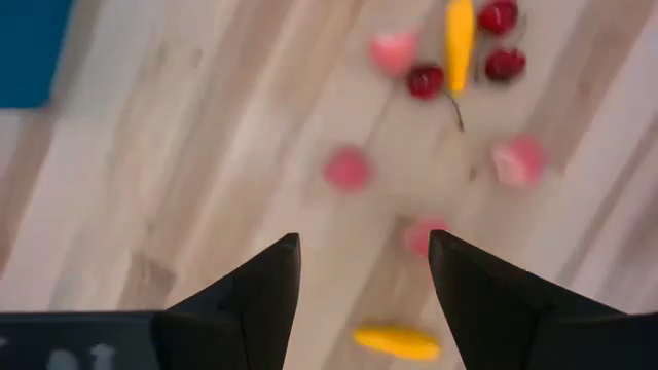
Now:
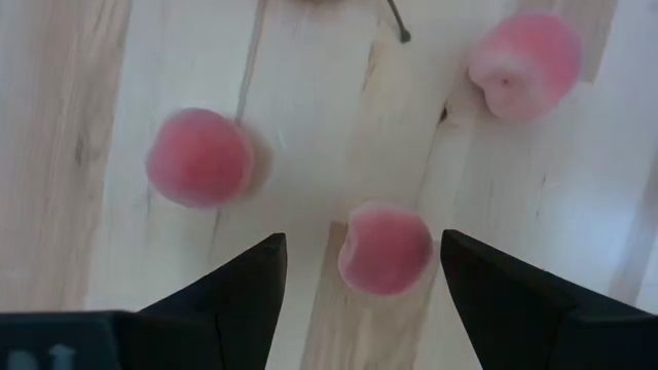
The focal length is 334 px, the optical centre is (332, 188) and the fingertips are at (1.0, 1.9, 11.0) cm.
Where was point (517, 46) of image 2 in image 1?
[513, 152]
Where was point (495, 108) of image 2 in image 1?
[500, 177]
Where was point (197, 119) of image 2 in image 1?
[348, 154]
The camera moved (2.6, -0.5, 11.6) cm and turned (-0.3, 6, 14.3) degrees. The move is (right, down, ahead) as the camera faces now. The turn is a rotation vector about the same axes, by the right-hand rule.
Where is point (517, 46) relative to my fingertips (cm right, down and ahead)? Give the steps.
Same point in image 1: (513, 152)
Lens distortion: small
Corrected for the turn = (513, 152) rotated by (0.3, -6, -14.3) degrees = (457, 115)
Shift in y = 115 - 46 = 69 px
Pixels from centre = 115 - 188 = -73 px
Depth = (focal length * move down - pixels from centre * move ahead) / shift = (334 * (-0.5) - (-73) * 11.6) / 69 = (-167 - (-846.8)) / 69 = 679.8 / 69 = 9.9 cm
Right of the camera = (x - centre x) * depth / focal length = (517 - 332) * 9.9 / 334 = 5.5 cm
Down from the camera = (y - centre y) * depth / focal length = (46 - 188) * 9.9 / 334 = -4.2 cm
From the fingertips = (right, down, depth) - fingertips = (5.5, -4.2, 9.9) - (1.0, 1.9, 11.0) = (4.5, -6.1, -1.1) cm
Between the fingers? no
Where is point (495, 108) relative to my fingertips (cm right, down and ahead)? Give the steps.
Same point in image 1: (500, 177)
Lens distortion: small
Corrected for the turn = (500, 177) rotated by (0.3, -6, -14.3) degrees = (451, 141)
Shift in x = 451 - 495 = -44 px
Pixels from centre = 451 - 332 = 119 px
Depth = (focal length * move right - pixels from centre * move ahead) / shift = (334 * 2.6 - 119 * 11.6) / (-44) = (868.4 - 1380.4) / (-44) = -512 / (-44) = 11.6 cm
Right of the camera = (x - centre x) * depth / focal length = (495 - 332) * 11.6 / 334 = 5.7 cm
Down from the camera = (y - centre y) * depth / focal length = (108 - 188) * 11.6 / 334 = -2.8 cm
From the fingertips = (right, down, depth) - fingertips = (5.7, -2.8, 11.6) - (1.0, 1.9, 11.0) = (4.7, -4.7, 0.6) cm
Between the fingers? no
